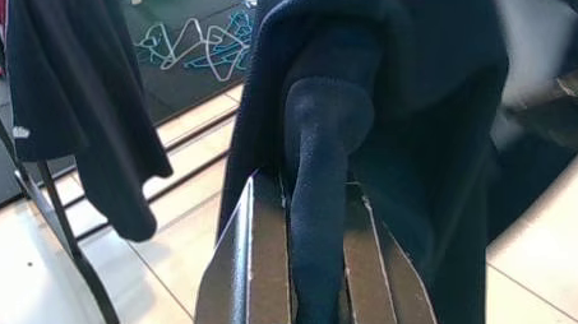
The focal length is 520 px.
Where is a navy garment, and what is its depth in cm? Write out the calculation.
Pixel: (75, 83)
Edges: (8, 59), (129, 37)
Size in the image = √((129 − 8)² + (59 − 37)²) = 123 px
Real size ≈ 18.6 cm
Depth = focal length × real size ÷ size in the image = 520 × 18.6 ÷ 123 = 78.6 cm
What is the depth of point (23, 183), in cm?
120.7
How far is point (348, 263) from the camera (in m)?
0.07
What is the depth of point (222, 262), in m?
0.07
